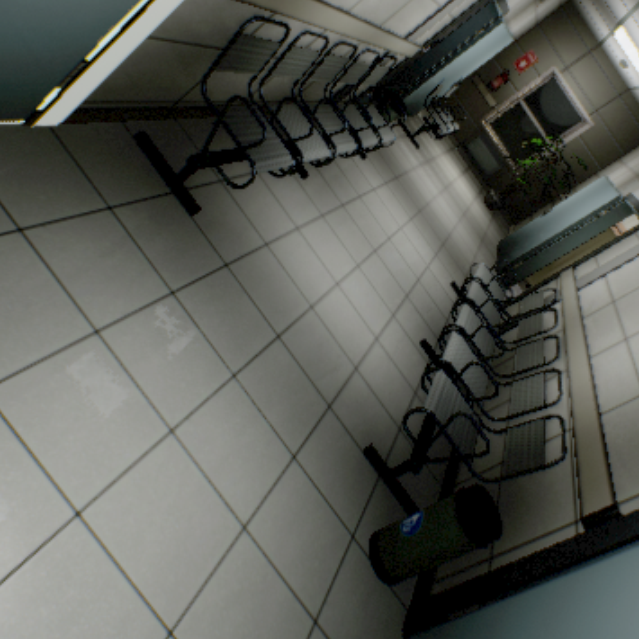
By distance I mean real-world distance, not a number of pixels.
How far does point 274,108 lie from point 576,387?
274cm

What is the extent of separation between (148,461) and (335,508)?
42.1 inches

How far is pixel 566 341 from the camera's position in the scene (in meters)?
4.46

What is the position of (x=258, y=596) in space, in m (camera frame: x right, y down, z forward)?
(-0.21, 1.06, 2.48)

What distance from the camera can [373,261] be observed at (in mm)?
4975

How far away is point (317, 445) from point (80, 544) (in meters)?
1.35

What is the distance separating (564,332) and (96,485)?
12.3 ft

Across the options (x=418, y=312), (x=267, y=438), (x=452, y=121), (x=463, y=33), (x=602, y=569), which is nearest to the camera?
(x=602, y=569)

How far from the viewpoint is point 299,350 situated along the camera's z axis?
11.5ft

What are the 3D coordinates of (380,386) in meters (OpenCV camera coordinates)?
(0.44, 0.44, 4.01)

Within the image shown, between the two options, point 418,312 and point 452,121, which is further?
point 452,121

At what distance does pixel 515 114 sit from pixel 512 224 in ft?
7.25

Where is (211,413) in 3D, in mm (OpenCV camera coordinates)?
(-456, 396, 2750)

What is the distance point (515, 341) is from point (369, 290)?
1447mm

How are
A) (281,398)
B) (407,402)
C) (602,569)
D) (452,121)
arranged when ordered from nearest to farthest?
(602,569) → (281,398) → (407,402) → (452,121)

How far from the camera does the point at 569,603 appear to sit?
2370mm

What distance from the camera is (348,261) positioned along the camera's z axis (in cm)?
459

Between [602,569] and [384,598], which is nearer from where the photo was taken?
[602,569]

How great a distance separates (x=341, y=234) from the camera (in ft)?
15.6

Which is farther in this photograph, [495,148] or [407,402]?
[495,148]

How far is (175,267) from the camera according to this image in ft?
9.96

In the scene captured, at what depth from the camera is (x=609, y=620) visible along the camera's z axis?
2170mm

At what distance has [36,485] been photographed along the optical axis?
206 cm
